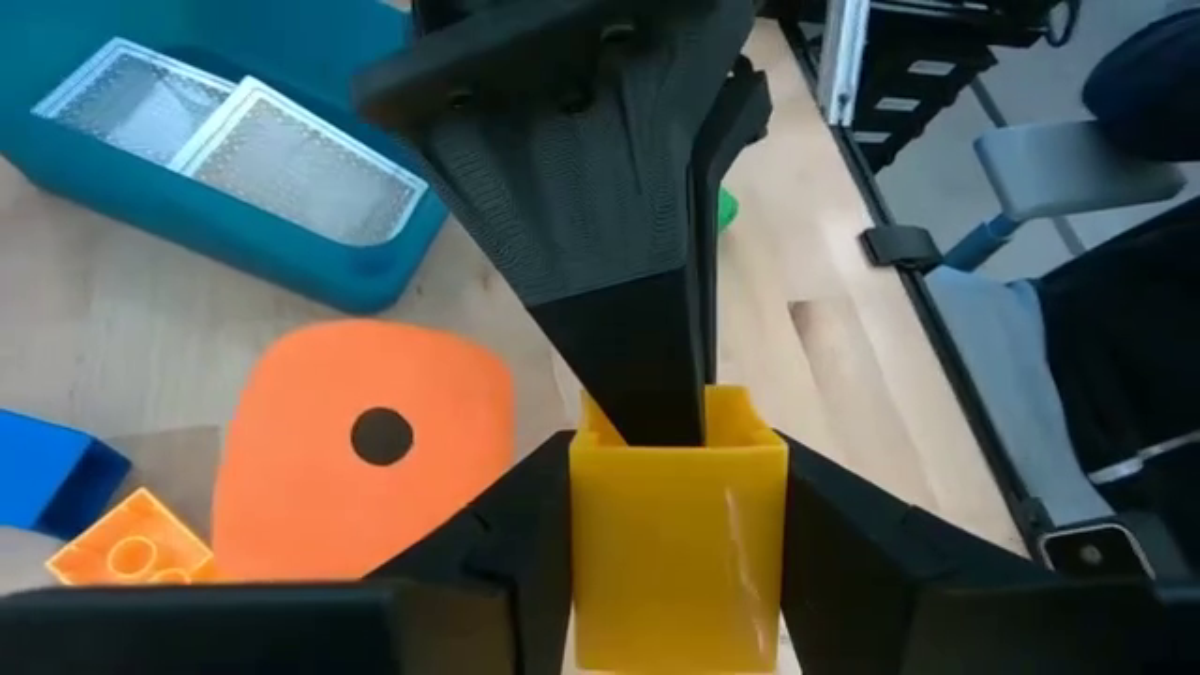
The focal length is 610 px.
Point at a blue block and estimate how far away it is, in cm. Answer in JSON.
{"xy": [40, 467], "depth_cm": 18.9}
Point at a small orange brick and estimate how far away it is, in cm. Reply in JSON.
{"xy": [128, 550], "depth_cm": 19.5}
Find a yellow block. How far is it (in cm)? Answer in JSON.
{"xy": [677, 535], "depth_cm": 8.8}
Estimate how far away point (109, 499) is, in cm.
21.6
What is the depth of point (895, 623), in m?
0.061
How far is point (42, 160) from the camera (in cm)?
23.2
